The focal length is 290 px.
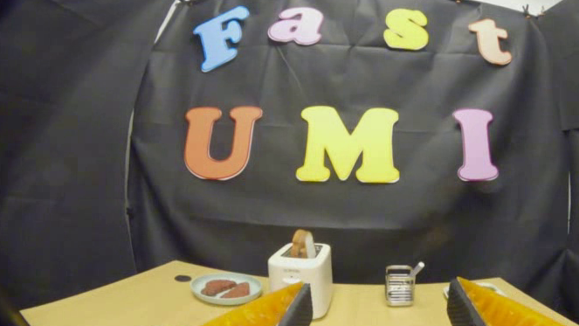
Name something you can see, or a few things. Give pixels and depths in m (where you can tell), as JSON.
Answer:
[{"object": "white toaster", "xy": [301, 273], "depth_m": 0.546}, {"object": "plate", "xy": [226, 287], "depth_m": 0.700}, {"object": "pale dish", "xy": [482, 284]}, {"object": "small metal cup", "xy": [401, 285], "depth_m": 0.605}]

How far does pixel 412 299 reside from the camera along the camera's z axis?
0.571 meters

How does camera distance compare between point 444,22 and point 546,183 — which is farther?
point 444,22

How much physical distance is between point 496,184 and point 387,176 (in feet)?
1.336

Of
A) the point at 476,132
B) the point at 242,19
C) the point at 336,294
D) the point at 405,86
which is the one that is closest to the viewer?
the point at 336,294

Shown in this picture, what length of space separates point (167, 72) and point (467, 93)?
4.177 feet

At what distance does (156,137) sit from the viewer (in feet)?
3.601

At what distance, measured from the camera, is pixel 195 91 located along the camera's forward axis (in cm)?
113.2

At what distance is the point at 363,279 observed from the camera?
84.6 cm

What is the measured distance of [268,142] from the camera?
1.010 metres

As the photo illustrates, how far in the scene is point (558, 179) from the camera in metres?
0.734

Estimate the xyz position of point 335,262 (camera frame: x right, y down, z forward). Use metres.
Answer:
(0.135, 0.370, 0.871)

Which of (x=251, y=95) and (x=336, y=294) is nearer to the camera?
(x=336, y=294)

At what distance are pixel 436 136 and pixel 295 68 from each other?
604 millimetres

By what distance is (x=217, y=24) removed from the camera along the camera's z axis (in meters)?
1.184

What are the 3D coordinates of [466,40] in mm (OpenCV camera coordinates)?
(703, -626, 946)

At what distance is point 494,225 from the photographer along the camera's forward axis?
78.5cm

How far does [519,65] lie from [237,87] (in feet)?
3.865
